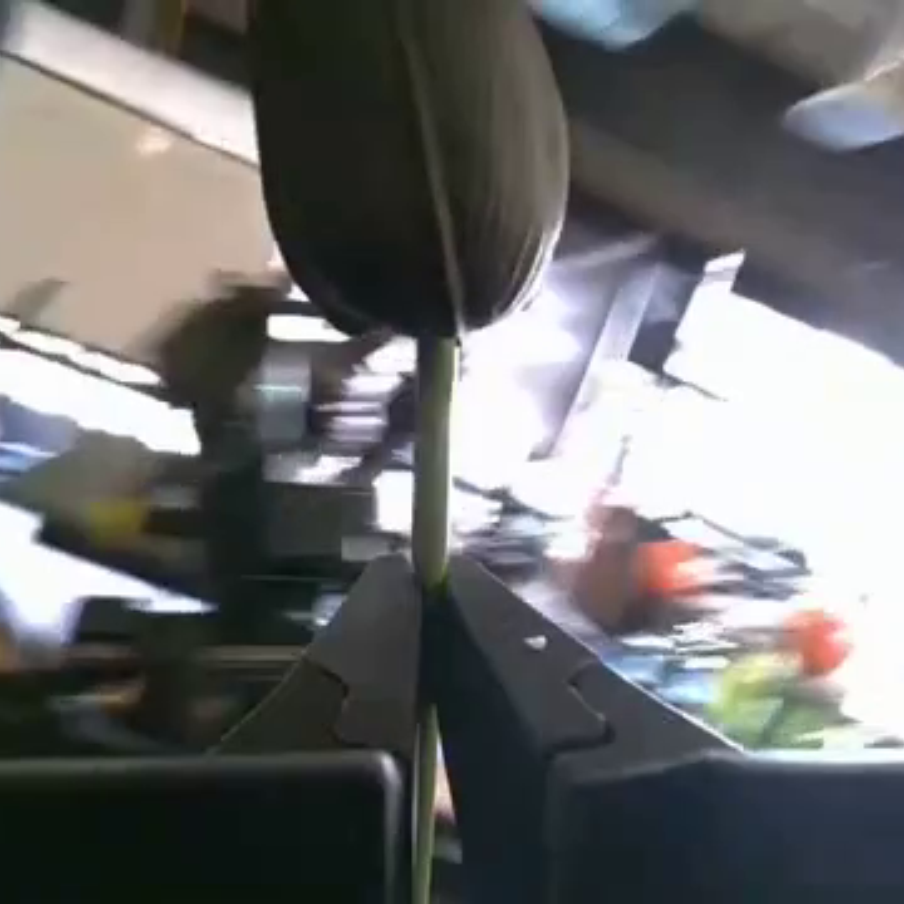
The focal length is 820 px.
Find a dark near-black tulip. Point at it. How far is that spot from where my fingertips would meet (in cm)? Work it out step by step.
Where the fingertips would meet: pixel (435, 590), depth ~ 10.9 cm
Dark near-black tulip: pixel (413, 151), depth ~ 9.8 cm
Forward = object depth - fingertip depth = 9.8 - 10.9 = -1.1 cm
Right of the fingertips ~ -0.4 cm
Down from the fingertips ~ -5.5 cm
Straight-line distance = sqrt(forward**2 + right**2 + down**2) = sqrt((-1.1)**2 + (-0.4)**2 + (-5.5)**2) = 5.6 cm
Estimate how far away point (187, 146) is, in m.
3.12
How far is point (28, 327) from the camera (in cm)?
316.6
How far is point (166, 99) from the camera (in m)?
3.11
